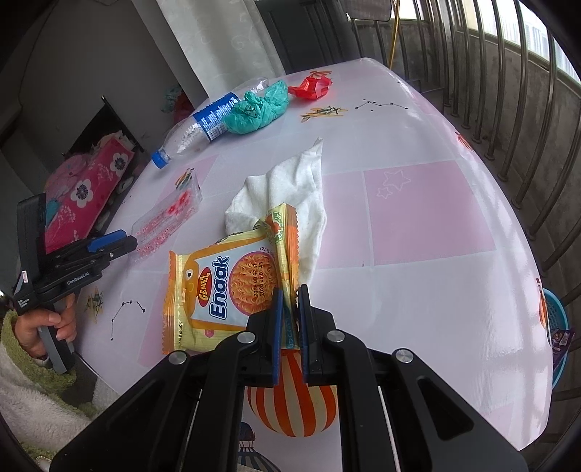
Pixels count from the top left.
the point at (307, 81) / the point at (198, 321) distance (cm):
43.8
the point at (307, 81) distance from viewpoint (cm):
35.6
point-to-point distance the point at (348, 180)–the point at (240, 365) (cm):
17.5
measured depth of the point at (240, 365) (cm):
6.8
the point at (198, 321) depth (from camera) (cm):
13.5
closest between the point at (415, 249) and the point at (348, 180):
point at (415, 249)
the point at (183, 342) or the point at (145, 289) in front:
point at (183, 342)
